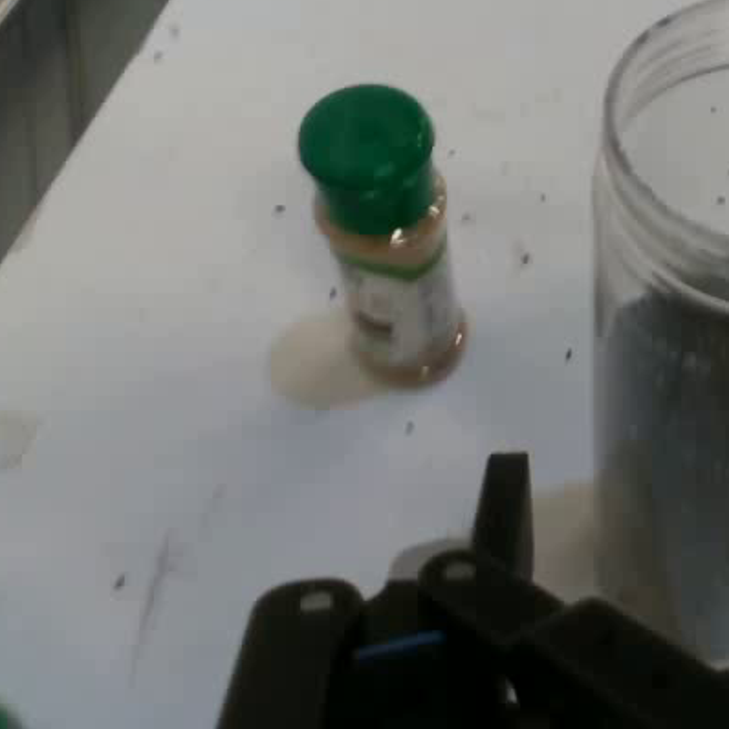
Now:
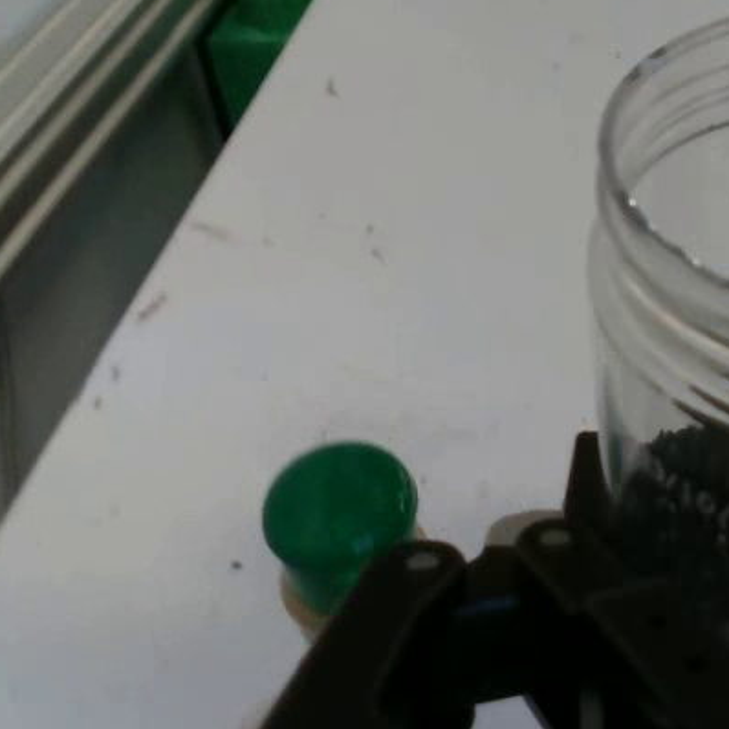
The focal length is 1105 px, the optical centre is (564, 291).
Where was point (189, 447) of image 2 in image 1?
[240, 104]
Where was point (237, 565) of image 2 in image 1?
[280, 208]
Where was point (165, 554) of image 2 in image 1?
[217, 193]
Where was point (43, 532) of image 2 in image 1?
[109, 164]
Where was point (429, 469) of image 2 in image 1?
[457, 144]
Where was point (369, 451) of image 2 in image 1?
[393, 95]
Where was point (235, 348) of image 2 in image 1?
[285, 19]
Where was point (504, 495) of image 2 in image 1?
[523, 173]
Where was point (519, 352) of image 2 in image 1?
[551, 46]
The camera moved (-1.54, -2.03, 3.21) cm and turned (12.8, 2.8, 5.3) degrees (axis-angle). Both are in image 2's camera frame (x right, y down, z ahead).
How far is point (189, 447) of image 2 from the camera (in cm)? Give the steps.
Same point in image 1: (240, 104)
Lens distortion: small
Corrected for the turn = (240, 104) rotated by (-12.8, -2.8, -5.3) degrees = (179, 385)
Shift in y = 385 - 447 = -62 px
Pixels from centre = 385 - 291 = 94 px
Depth = (focal length * move down - pixels from centre * move ahead) / shift = (1105 * (-2.03) - 94 * 3.21) / (-62) = (-2243.15 - 301.74) / (-62) = -2544.89 / (-62) = 41.0 cm
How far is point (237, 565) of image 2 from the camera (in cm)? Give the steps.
Same point in image 1: (280, 208)
Lens distortion: small
Corrected for the turn = (280, 208) rotated by (-12.8, -2.8, -5.3) degrees = (223, 487)
Shift in y = 487 - 565 = -78 px
Pixels from centre = 487 - 291 = 196 px
Depth = (focal length * move down - pixels from centre * move ahead) / shift = (1105 * (-2.03) - 196 * 3.21) / (-78) = (-2243.15 - 629.16) / (-78) = -2872.31 / (-78) = 36.8 cm
